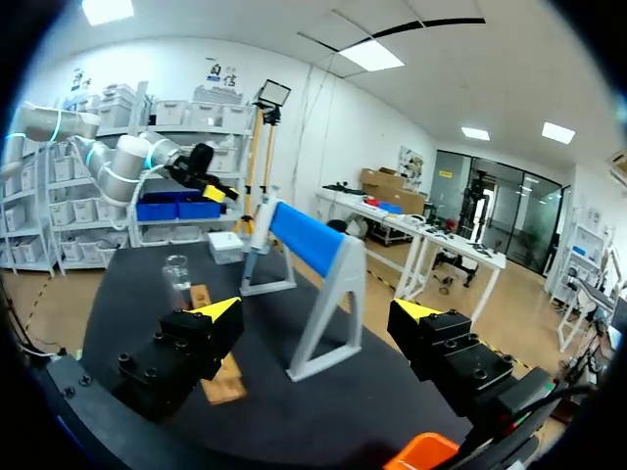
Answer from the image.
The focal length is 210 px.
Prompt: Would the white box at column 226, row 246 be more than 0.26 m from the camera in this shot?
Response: yes

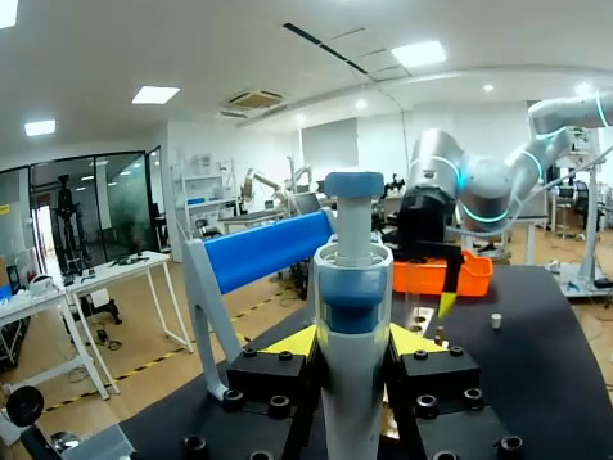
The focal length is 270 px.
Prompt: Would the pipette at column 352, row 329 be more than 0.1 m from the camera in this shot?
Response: no

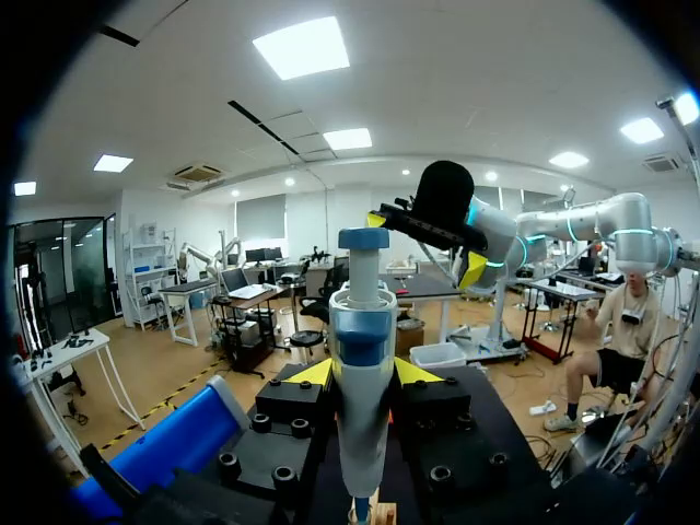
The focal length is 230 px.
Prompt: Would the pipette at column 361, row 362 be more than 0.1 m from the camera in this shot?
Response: no

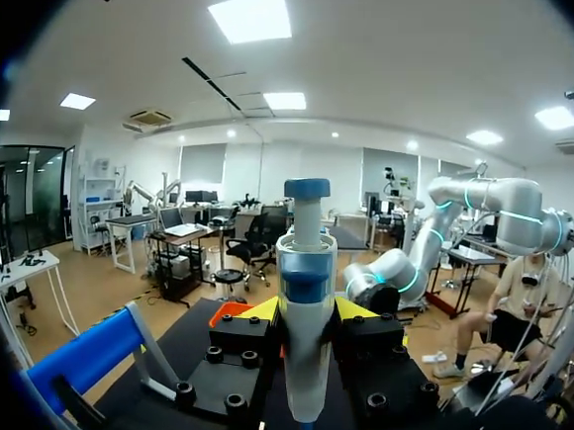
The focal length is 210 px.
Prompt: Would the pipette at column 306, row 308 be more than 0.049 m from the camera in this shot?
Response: yes

